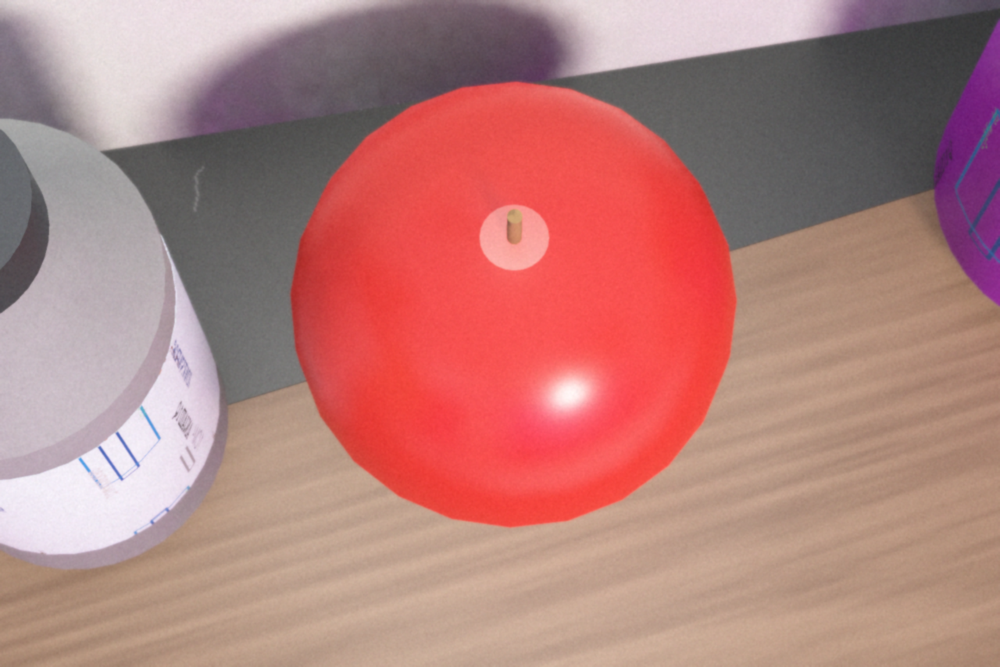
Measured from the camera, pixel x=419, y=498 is 39.3cm away.
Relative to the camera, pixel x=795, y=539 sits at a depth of 42.9cm.
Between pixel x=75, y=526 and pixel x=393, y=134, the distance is 8.8cm.
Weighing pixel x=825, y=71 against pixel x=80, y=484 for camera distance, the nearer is pixel x=80, y=484.
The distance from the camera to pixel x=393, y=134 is 38.7cm.
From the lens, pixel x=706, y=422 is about 43.6cm away.
